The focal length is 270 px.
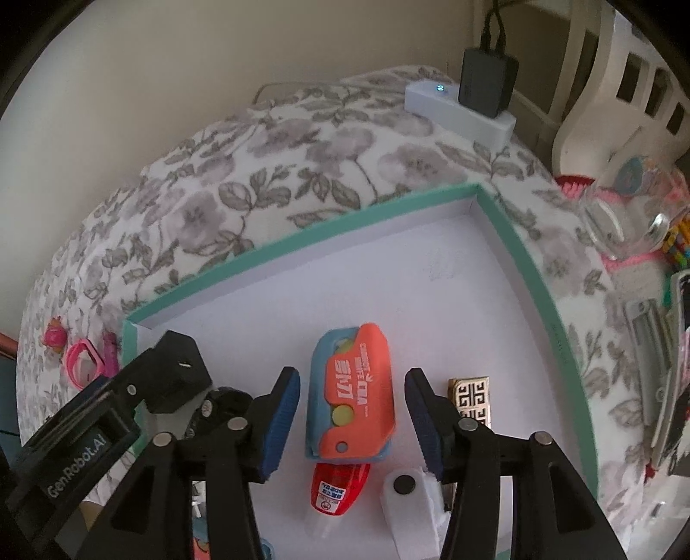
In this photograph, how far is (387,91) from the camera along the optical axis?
252mm

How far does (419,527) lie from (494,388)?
91 millimetres

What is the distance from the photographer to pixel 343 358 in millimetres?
129

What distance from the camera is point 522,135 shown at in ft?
0.829

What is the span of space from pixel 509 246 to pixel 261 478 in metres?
0.175

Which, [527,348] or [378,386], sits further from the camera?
[527,348]

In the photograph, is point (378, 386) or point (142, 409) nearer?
point (378, 386)

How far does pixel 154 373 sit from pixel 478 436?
0.185 meters

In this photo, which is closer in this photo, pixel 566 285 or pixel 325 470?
pixel 325 470

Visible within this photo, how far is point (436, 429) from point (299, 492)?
0.111m

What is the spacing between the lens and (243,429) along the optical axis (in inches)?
2.86

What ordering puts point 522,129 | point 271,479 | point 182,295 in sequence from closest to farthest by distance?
point 271,479
point 182,295
point 522,129

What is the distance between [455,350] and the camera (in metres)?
0.147

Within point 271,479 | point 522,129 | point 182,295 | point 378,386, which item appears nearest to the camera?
point 378,386

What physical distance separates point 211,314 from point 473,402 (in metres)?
0.183

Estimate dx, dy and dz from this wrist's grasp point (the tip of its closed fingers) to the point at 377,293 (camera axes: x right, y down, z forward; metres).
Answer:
(0.016, -0.043, 0.036)

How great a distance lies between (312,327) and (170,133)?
1.392ft

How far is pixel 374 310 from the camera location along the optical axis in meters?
0.162

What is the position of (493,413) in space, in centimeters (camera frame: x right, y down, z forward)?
(8.4, 6.5, 13.1)

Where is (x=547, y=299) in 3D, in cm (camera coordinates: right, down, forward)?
(11.4, -0.2, 12.2)

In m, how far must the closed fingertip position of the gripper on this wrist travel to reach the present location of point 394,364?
0.032

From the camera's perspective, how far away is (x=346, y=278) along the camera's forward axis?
0.172 m

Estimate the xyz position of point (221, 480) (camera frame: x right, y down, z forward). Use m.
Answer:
(-0.033, 0.046, 0.051)

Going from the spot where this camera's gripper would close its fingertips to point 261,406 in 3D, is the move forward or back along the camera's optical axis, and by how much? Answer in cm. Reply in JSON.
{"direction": "back", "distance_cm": 4.1}

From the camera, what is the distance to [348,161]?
0.695 feet

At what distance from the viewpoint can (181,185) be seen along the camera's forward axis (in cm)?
24.7

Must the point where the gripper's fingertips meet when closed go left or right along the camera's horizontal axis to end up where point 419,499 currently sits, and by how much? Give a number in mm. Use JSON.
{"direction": "right", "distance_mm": 28}
